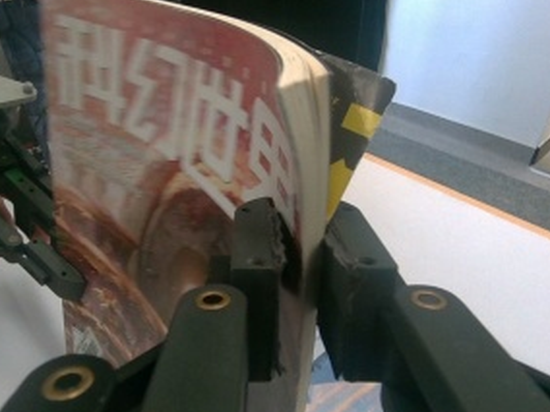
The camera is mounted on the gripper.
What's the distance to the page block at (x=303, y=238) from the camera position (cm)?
8.5

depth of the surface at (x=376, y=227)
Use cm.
43.0

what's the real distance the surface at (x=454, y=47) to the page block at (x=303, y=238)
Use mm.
1907

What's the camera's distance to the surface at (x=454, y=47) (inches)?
68.1

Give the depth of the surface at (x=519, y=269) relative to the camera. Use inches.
15.0

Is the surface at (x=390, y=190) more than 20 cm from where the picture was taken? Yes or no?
Yes.

